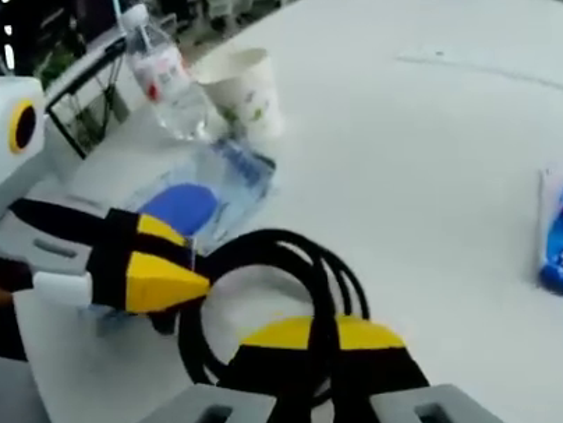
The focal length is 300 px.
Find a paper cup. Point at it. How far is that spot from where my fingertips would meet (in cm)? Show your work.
Where the fingertips would meet: pixel (341, 307), depth ~ 12.8 cm
Paper cup: pixel (236, 80), depth ~ 23.2 cm
Forward = object depth - fingertip depth = 23.2 - 12.8 = 10.4 cm
Right of the fingertips ~ -8.0 cm
Down from the fingertips ~ -14.5 cm
Total distance = sqrt(forward**2 + right**2 + down**2) = sqrt(10.4**2 + (-8.0)**2 + (-14.5)**2) = 19.6 cm
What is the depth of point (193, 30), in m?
3.65
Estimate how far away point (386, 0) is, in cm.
59.5
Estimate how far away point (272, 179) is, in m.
0.25
